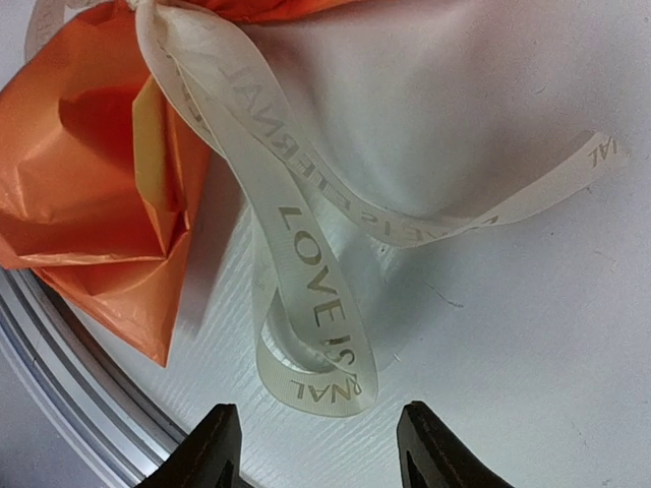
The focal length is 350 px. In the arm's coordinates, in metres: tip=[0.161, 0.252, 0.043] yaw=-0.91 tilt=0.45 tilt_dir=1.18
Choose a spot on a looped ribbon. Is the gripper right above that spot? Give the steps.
Looped ribbon: pixel (297, 361)
Where the gripper would land: (351, 357)
Offset right in the image: about -0.024 m
Offset up in the image: about -0.003 m
Image right, in the arm's axes = (cos(yaw), sin(yaw)) = (cos(-0.91), sin(-0.91)) = (0.614, -0.790)
Image up, in the arm's axes = (-sin(yaw), cos(yaw)) = (0.790, 0.614)
Move = offset right * image right + offset up * image up = -0.024 * (0.614, -0.790) + (-0.003) * (0.790, 0.614) = (-0.017, 0.017) m
Target = tip + move = (0.161, 0.252) + (-0.017, 0.017) = (0.144, 0.269) m
Distance to move = sqrt((-0.017)^2 + 0.017^2) = 0.024 m
Lined up (within 0.02 m)? 0.024 >= 0.02, so no
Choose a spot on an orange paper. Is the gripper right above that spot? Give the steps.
Orange paper: pixel (103, 167)
Where the gripper would land: (351, 357)
Offset right in the image: about -0.079 m
Offset up in the image: about 0.078 m
Image right, in the arm's axes = (cos(yaw), sin(yaw)) = (cos(-0.91), sin(-0.91)) = (0.614, -0.790)
Image up, in the arm's axes = (-sin(yaw), cos(yaw)) = (0.790, 0.614)
Move = offset right * image right + offset up * image up = -0.079 * (0.614, -0.790) + 0.078 * (0.790, 0.614) = (0.013, 0.110) m
Target = tip + move = (0.161, 0.252) + (0.013, 0.110) = (0.174, 0.362) m
Distance to move = sqrt(0.013^2 + 0.110^2) = 0.111 m
Lined up (within 0.02 m)? 0.111 >= 0.02, so no
